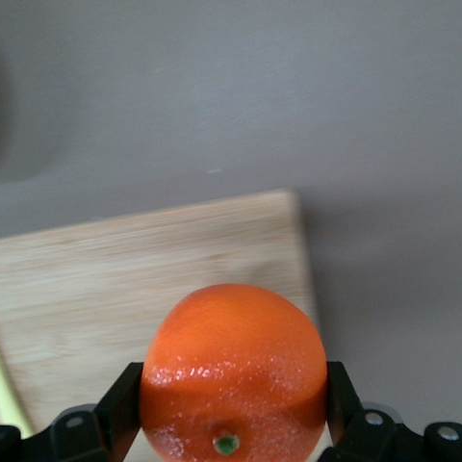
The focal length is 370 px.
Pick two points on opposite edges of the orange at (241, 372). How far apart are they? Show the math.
Physical size ≈ 7.0 cm
Edge pixels: (142, 372), (326, 372)
Size in the image = 326 − 142 = 184 px
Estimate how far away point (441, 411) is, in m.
0.285
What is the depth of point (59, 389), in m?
0.269
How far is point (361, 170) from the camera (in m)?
0.248
